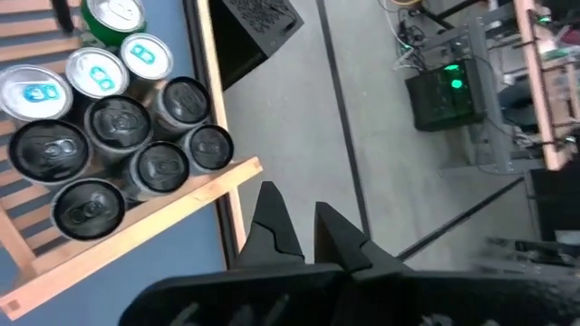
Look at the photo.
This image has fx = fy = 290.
<question>Compare the spot at pixel [417, 83] with the spot at pixel [103, 151]: which one is closer to the camera?</question>
<answer>the spot at pixel [103, 151]</answer>
<question>Compare the spot at pixel [416, 161] with the spot at pixel [302, 49]: which one is closer to the camera?</question>
<answer>the spot at pixel [302, 49]</answer>
<question>Compare the spot at pixel [190, 81] with the spot at pixel [421, 209]: which one is closer to the camera?</question>
<answer>the spot at pixel [190, 81]</answer>
